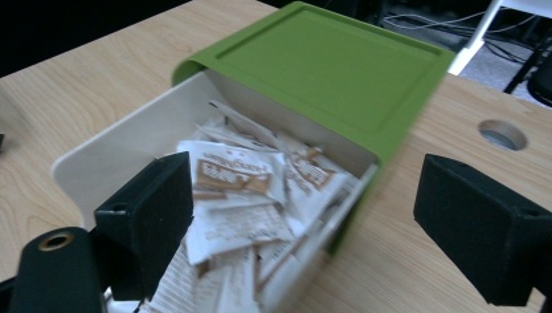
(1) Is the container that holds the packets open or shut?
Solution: The container is open, with its packets showing.
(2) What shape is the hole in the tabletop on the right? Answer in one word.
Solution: Round
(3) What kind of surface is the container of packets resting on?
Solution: A light wood-grain tabletop
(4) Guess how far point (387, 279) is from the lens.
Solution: Somewhere near 22.3 centimetres.
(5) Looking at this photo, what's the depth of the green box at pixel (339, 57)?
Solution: 19.8 centimetres from the camera.
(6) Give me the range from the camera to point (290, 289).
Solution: Close to 16.1 centimetres.
